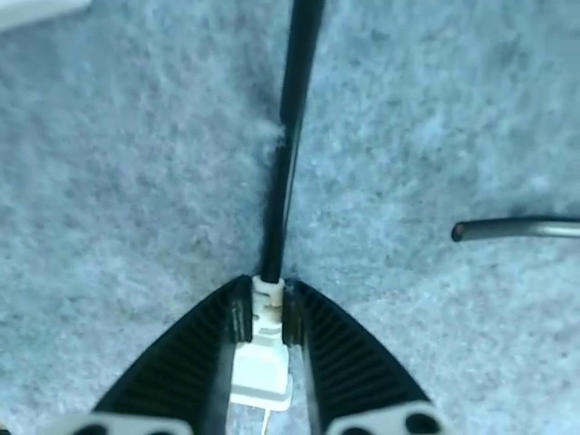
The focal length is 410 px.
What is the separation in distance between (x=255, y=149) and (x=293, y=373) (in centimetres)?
7.6

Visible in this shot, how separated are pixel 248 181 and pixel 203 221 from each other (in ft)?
0.056

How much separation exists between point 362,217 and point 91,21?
7.2 centimetres

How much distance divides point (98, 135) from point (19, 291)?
0.063 metres

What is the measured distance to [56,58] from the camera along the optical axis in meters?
0.090

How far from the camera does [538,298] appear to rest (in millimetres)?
101

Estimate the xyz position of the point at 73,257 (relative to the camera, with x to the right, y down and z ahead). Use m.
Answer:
(-0.064, 0.011, 0.116)

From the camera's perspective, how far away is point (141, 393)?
8.3 cm

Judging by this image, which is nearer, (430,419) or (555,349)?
(430,419)

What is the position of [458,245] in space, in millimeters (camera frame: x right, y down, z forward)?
(37, 6, 97)

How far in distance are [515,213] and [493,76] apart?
0.101 ft

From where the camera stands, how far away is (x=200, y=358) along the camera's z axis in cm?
9.1

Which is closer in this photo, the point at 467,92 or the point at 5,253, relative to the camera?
the point at 467,92

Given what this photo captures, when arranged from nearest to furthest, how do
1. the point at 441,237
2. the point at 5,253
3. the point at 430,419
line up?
the point at 430,419
the point at 441,237
the point at 5,253

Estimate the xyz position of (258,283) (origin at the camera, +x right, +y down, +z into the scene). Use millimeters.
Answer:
(-11, 18, 110)

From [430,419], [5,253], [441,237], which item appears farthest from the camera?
[5,253]

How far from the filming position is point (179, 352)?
3.60 inches

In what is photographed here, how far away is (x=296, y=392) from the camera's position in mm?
133

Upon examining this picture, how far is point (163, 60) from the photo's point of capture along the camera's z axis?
0.087 metres

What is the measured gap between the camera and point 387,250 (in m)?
0.101

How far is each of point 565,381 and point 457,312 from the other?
3.8cm

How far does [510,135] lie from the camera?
8.4cm

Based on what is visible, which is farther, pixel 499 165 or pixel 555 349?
pixel 555 349
